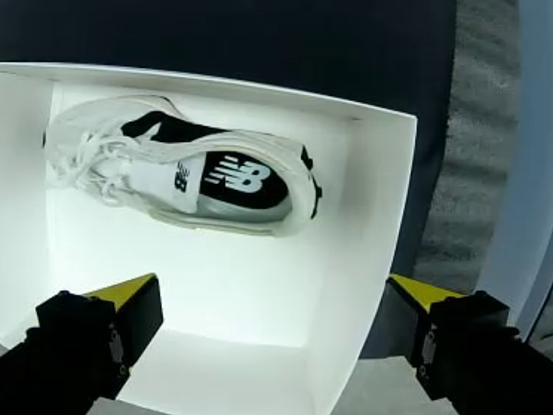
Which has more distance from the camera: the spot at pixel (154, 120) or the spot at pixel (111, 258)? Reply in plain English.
the spot at pixel (111, 258)
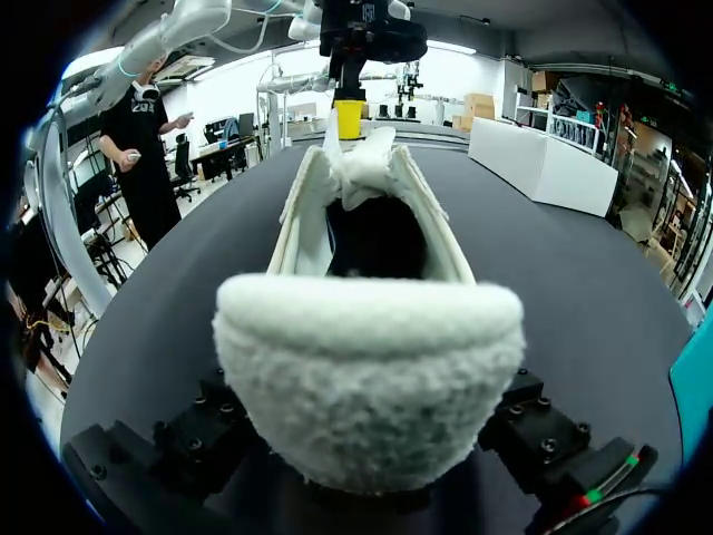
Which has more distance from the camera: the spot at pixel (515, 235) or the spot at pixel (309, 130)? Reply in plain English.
the spot at pixel (309, 130)
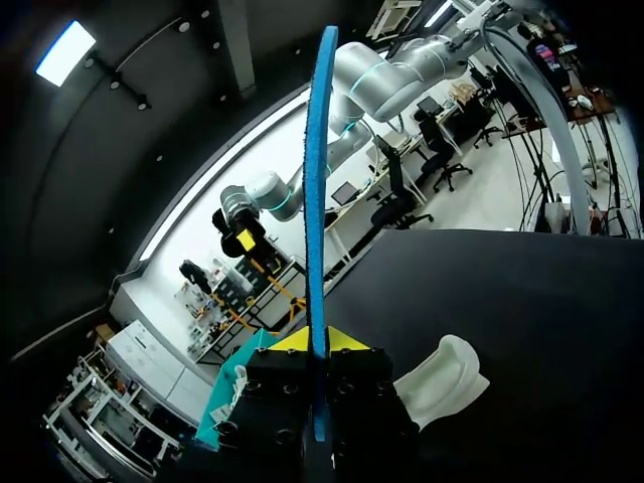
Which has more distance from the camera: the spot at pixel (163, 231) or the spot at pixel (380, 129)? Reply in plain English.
the spot at pixel (380, 129)
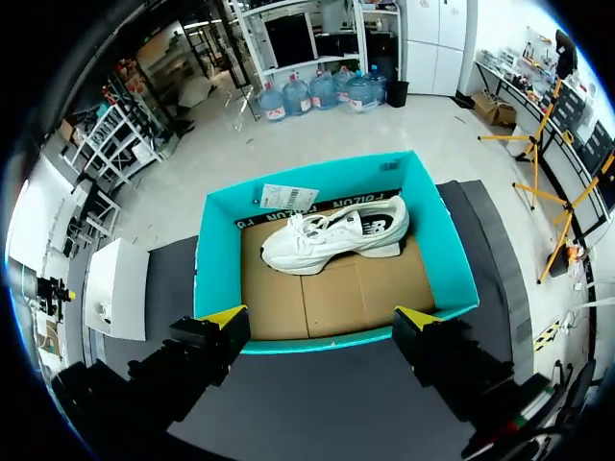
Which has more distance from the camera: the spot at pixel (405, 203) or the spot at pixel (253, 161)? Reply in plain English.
the spot at pixel (253, 161)
